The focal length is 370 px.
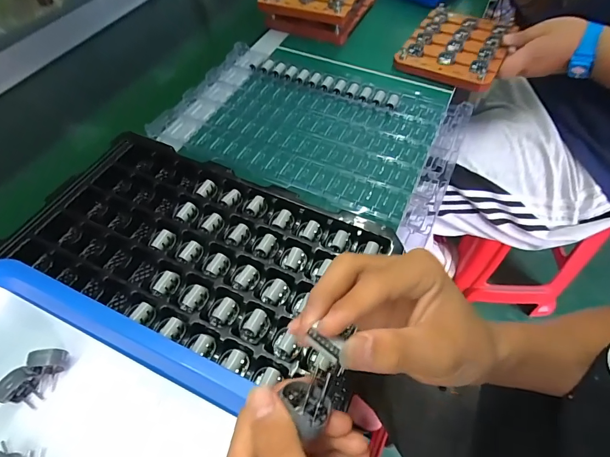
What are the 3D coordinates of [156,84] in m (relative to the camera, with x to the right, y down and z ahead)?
(-0.579, -0.564, 1.445)

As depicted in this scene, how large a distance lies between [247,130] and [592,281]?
3.845 feet

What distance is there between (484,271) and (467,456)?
2.165 ft

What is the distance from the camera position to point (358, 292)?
190 mm

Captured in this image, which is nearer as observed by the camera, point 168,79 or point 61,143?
point 61,143

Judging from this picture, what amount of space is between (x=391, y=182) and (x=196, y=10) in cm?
130.9

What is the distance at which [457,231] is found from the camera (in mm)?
703

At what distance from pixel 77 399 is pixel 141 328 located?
7.9 cm

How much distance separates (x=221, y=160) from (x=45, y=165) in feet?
3.861

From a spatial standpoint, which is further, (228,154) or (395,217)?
(228,154)

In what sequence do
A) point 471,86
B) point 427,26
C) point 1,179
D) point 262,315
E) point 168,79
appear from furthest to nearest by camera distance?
point 168,79
point 1,179
point 427,26
point 471,86
point 262,315

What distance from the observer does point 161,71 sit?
4.668 feet

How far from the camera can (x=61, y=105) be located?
1.249 meters

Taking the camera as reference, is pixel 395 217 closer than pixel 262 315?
No

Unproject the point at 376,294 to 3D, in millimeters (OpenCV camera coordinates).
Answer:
(37, 34, 191)

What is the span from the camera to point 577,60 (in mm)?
521

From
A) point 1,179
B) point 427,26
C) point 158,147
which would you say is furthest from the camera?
point 1,179

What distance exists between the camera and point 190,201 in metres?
0.400

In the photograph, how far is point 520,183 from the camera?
1.982 feet

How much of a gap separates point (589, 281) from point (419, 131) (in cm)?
99.6

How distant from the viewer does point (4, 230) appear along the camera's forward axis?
4.086 ft

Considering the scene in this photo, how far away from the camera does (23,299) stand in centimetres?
35.9

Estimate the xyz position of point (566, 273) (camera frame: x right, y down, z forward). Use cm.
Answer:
(66.8, 11.5, 93.0)
